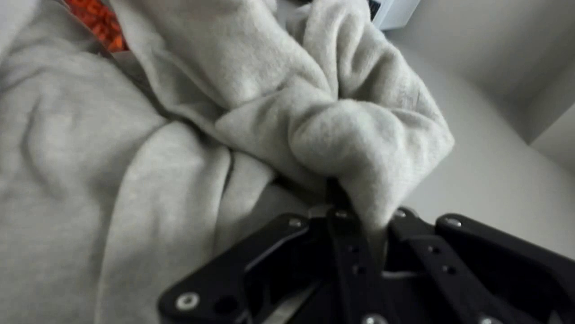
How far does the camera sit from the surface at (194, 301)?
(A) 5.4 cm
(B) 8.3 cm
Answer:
(B) 8.3 cm
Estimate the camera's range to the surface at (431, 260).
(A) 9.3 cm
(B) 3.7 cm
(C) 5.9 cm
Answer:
(A) 9.3 cm
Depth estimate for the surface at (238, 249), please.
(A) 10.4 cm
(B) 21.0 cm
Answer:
(A) 10.4 cm
